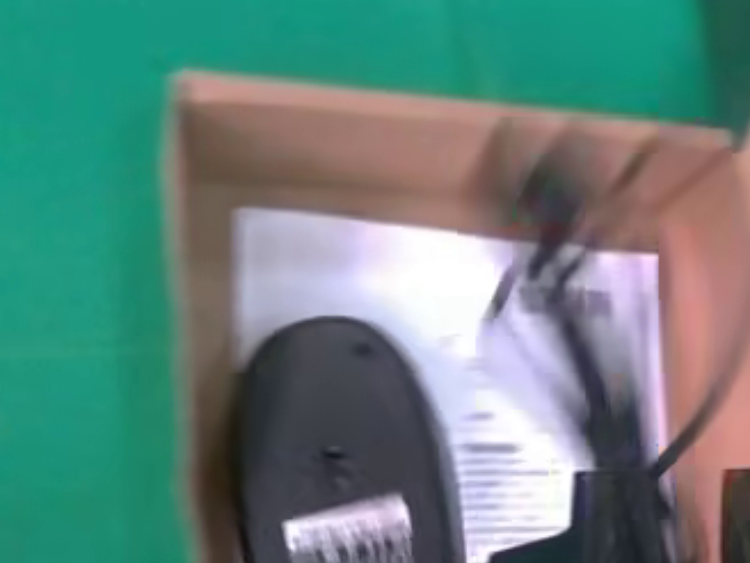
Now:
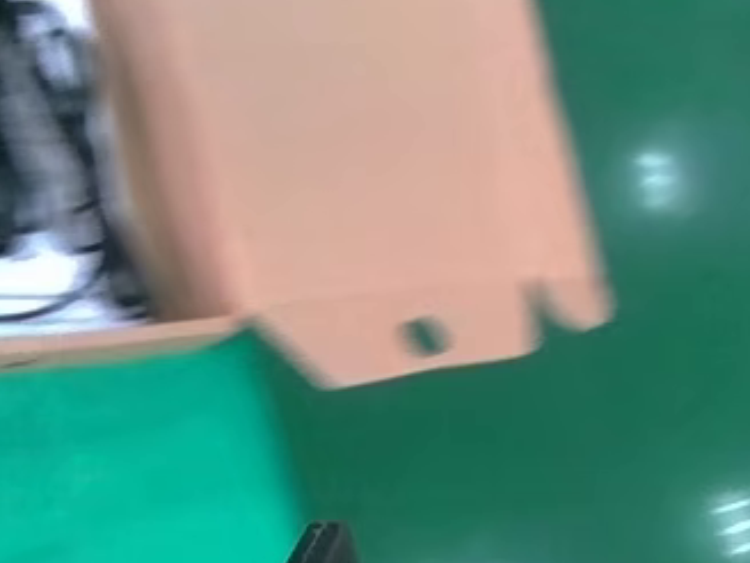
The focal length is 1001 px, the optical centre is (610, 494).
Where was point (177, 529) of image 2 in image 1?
out of view
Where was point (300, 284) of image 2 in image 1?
out of view
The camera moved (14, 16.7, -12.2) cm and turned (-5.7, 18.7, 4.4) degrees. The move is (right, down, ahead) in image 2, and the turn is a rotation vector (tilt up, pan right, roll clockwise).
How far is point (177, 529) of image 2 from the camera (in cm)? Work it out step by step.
Same point in image 1: out of view, so can't triangulate
Depth by eye ≈ 47.7 cm
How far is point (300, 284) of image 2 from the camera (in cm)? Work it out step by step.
Same point in image 1: out of view, so can't triangulate
Depth by eye ≈ 48.0 cm
